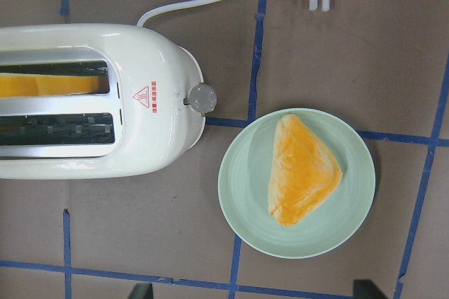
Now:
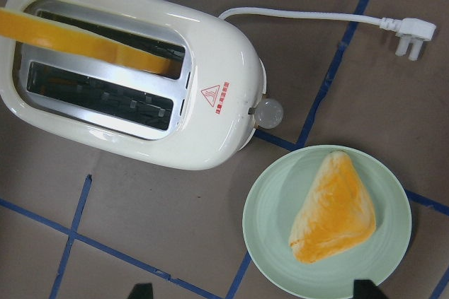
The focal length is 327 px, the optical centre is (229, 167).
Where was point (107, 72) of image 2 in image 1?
[42, 106]
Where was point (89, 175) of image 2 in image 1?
[65, 209]
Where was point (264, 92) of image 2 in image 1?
[202, 81]
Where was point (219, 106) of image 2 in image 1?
[153, 105]
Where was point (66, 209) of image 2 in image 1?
[54, 249]
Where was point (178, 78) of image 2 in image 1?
[108, 91]
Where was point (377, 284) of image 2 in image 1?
[360, 224]
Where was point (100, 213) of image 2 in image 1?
[88, 242]
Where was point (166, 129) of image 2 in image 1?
[113, 141]
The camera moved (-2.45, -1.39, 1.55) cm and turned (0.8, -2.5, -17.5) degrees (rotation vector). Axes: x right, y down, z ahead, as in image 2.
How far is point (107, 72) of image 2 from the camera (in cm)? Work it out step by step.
In image 1: (42, 106)
Lens distortion: small
Corrected for the turn = (42, 106) rotated by (-0.8, 2.5, 17.5) degrees = (86, 62)
Parallax in x = 86 - 107 = -21 px
Pixels from centre = 86 - 229 = -143 px
Depth = (focal length * move right - pixels from centre * move ahead) / parallax = (327 * (-2.45) - (-143) * 1.55) / (-21) = (-801.15 - (-221.65)) / (-21) = -579.5 / (-21) = 27.6 cm
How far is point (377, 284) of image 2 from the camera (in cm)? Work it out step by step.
In image 1: (360, 224)
Lens distortion: small
Corrected for the turn = (360, 224) rotated by (-0.8, 2.5, 17.5) degrees = (353, 269)
Parallax in x = 353 - 377 = -24 px
Pixels from centre = 353 - 229 = 124 px
Depth = (focal length * move right - pixels from centre * move ahead) / parallax = (327 * (-2.45) - 124 * 1.55) / (-24) = (-801.15 - 192.2) / (-24) = -993.35 / (-24) = 41.4 cm
